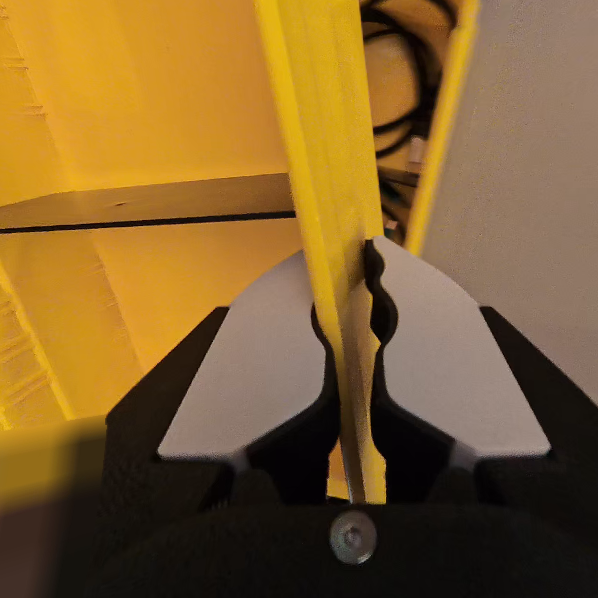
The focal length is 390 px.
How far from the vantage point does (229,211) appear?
0.138 meters

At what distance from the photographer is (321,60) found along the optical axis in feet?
0.297

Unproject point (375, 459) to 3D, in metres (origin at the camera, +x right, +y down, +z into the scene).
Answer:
(0.028, 0.056, 0.141)

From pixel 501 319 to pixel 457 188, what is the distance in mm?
310

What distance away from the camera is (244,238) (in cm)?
19.9

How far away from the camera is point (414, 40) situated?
0.321 m

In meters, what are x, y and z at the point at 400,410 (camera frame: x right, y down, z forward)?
(0.019, 0.020, 0.071)

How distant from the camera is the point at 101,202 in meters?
0.193

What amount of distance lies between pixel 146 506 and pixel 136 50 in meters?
0.194

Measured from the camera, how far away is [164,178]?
20.9 cm

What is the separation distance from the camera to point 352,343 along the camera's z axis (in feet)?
0.371

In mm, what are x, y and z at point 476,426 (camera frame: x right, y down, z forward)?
(31, 22, 66)

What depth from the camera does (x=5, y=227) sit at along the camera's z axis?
6.90 inches

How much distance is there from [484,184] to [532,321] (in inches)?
5.63

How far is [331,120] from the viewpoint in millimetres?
97
